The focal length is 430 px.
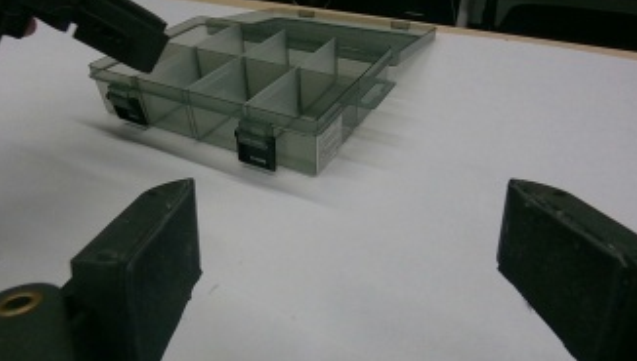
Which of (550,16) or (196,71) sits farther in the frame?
(550,16)

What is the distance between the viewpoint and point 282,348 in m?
0.178

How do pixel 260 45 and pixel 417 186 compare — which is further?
pixel 260 45

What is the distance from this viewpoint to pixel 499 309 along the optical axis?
7.58 inches

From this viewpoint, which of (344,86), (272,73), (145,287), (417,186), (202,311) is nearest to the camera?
(145,287)

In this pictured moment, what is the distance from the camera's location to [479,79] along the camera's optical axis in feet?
1.260

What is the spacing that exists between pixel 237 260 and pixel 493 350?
4.89 inches

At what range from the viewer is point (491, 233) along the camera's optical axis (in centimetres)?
23.1

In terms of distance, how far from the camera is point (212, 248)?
0.223 m

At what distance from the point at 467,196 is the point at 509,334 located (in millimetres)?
92

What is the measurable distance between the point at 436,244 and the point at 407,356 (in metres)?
0.067

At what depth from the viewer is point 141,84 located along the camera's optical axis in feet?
0.954

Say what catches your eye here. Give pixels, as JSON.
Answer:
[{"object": "box", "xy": [260, 80]}]

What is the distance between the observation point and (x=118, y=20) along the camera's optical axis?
210mm

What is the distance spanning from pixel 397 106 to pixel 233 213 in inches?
6.68

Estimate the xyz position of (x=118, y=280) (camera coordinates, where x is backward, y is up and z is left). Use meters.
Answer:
(-0.063, -0.015, 0.030)

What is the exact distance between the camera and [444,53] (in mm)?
431

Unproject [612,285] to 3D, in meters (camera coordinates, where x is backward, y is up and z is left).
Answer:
(-0.065, -0.016, -0.044)
